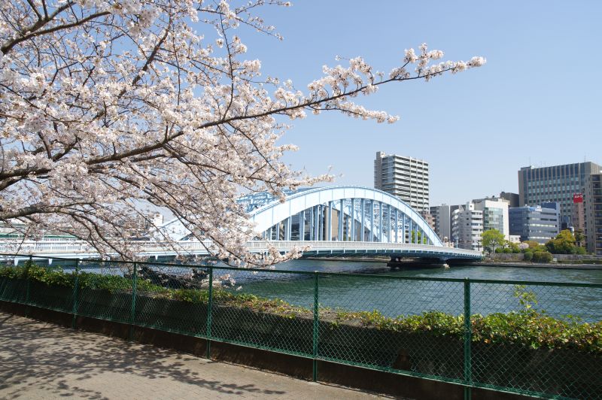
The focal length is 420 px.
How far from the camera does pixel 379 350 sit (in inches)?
200

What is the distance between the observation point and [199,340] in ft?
21.2

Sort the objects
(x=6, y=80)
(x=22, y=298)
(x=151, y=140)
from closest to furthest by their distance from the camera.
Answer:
(x=6, y=80) < (x=151, y=140) < (x=22, y=298)

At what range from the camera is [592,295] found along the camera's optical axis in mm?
4293

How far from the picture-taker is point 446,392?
15.0 feet

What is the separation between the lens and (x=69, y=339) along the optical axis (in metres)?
7.41

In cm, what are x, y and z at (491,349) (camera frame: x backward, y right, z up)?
(-451, 203, -159)

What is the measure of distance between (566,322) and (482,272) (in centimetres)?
5816

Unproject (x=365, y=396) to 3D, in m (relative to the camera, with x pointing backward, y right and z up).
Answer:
(-4.84, 0.74, -2.25)

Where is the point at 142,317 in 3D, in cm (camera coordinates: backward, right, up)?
(-727, -272, -202)

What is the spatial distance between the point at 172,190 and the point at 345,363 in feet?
14.2

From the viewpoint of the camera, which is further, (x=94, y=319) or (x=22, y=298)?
(x=22, y=298)

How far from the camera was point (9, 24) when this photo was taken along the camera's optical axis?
16.7ft

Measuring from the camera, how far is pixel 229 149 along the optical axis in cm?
694

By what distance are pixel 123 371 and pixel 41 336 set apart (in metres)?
3.06

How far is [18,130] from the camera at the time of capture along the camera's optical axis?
16.1ft

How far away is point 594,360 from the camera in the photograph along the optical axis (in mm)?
4027

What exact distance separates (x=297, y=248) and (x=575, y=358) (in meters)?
5.12

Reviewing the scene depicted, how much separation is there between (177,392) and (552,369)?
4.02 meters

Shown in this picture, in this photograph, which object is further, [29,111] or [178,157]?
[178,157]

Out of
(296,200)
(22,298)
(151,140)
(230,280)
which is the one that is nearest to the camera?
(151,140)

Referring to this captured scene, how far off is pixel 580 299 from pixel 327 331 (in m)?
3.21
